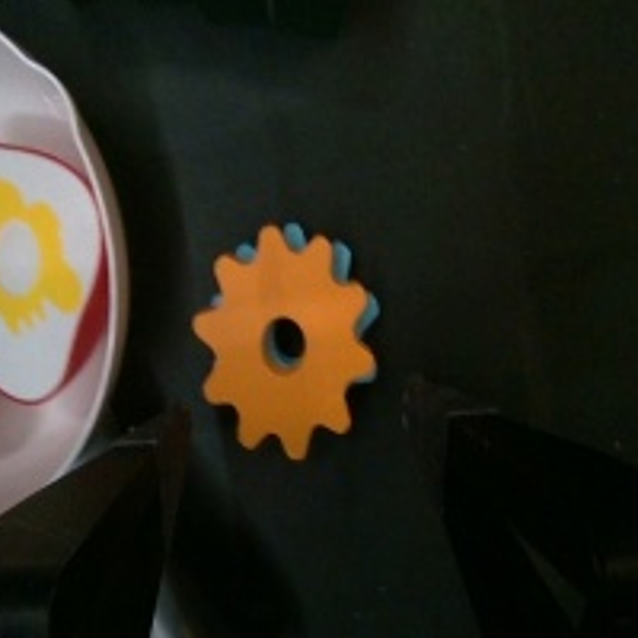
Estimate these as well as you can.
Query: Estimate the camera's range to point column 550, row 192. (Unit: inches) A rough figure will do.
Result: Roughly 7 in from the viewpoint.
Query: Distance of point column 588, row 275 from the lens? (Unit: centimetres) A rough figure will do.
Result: Approximately 17 cm.
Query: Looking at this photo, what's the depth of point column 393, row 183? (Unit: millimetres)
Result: Its depth is about 167 mm.
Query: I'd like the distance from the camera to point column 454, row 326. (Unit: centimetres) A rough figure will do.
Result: It's about 17 cm away.
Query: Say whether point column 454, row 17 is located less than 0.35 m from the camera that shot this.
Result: yes
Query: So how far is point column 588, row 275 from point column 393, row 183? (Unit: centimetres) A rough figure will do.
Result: It's about 7 cm.
